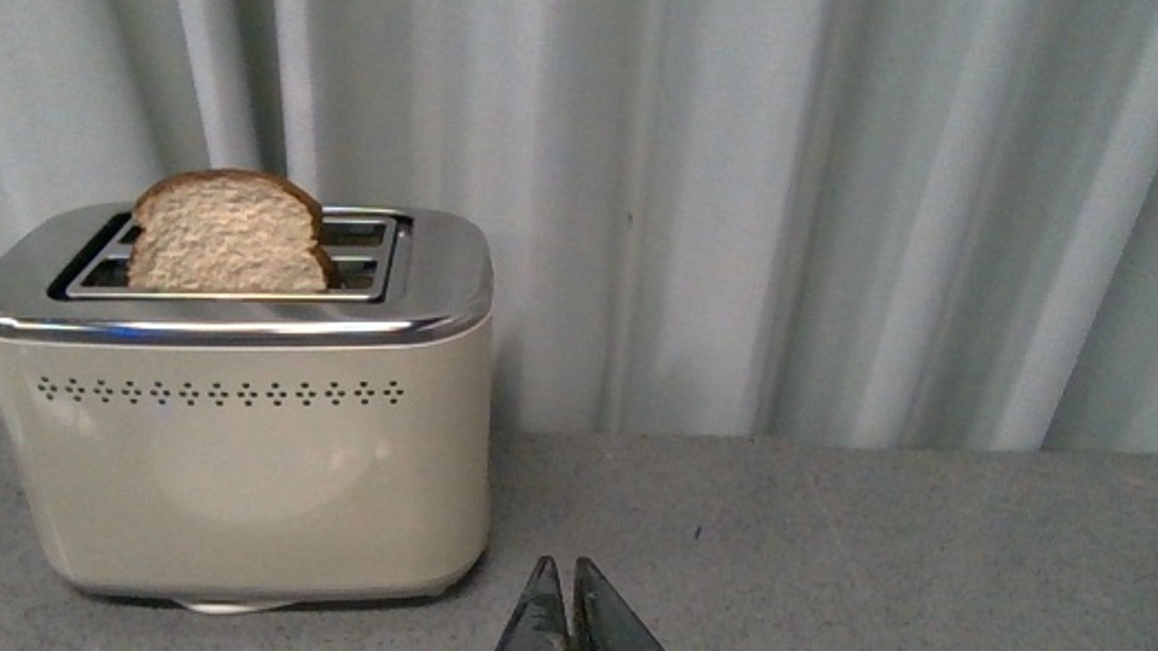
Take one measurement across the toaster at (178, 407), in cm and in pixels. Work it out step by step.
True span ≈ 23.6 cm
Edges: (0, 406), (487, 410)
Span in pixels = sqrt((487 - 0)^2 + (410 - 406)^2) = 487 px
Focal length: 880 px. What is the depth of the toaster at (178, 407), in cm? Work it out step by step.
Depth = focal length * true span / span in pixels = 880 * 23.6 / 487 = 42.6 cm
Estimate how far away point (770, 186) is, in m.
0.55
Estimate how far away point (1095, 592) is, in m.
0.51
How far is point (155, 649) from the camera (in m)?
0.47
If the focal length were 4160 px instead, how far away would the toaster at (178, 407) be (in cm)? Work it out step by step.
Depth = focal length * true span / span in pixels = 4160 * 23.6 / 487 = 201.6 cm
